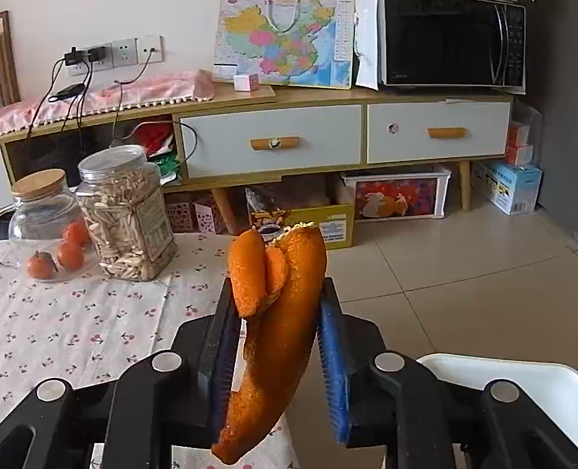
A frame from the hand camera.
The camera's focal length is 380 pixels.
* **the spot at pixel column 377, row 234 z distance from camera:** 1.09 metres
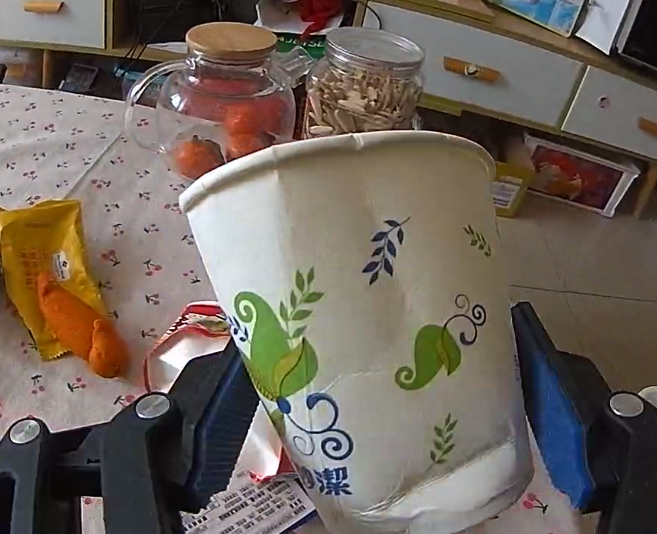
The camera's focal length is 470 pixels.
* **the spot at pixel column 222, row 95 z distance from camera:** 0.37 metres
